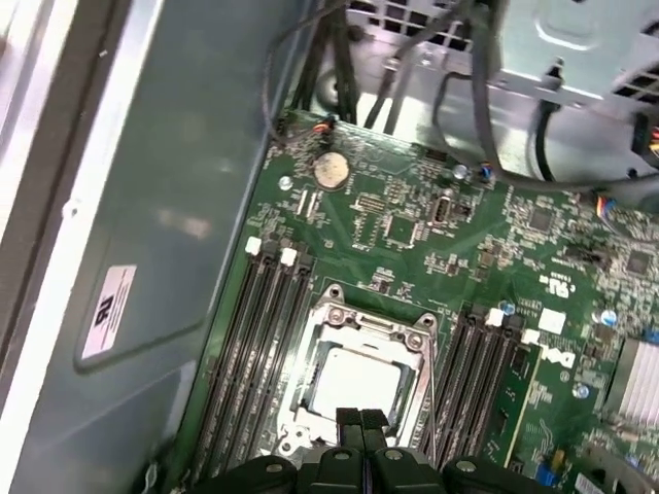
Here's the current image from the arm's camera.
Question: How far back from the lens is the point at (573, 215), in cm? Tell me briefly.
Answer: Somewhere near 23 centimetres.

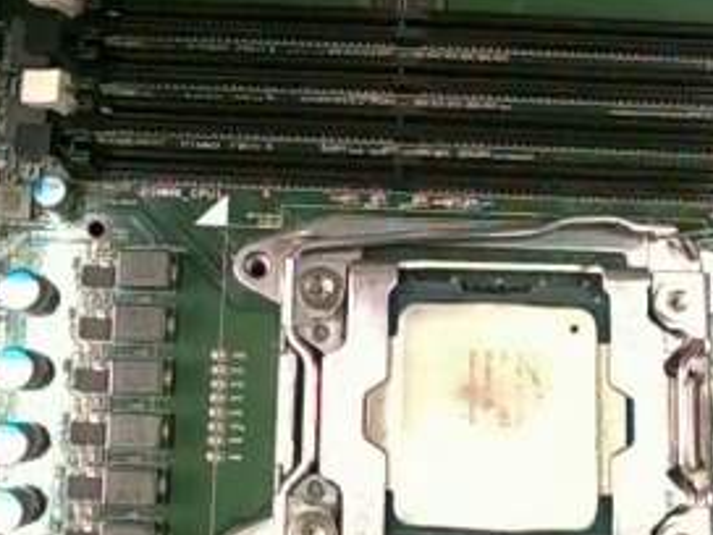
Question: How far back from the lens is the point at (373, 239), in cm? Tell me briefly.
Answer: Somewhere near 20 centimetres.

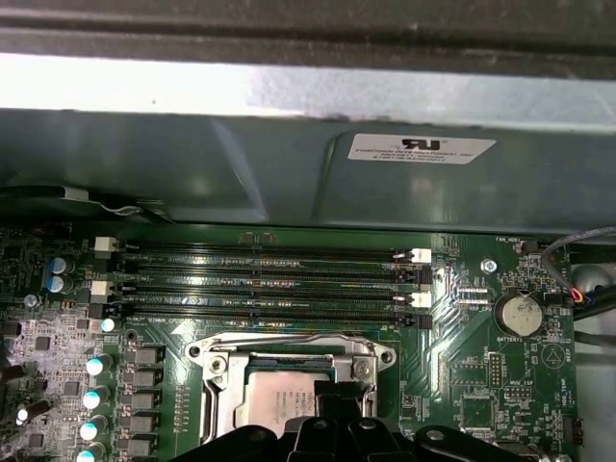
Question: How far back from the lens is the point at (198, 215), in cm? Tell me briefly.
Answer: Somewhere near 19 centimetres.

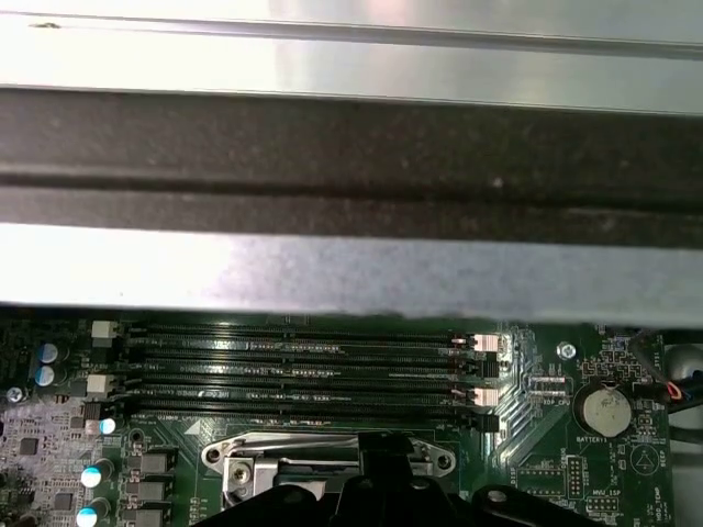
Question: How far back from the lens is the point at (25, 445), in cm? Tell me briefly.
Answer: Somewhere near 17 centimetres.

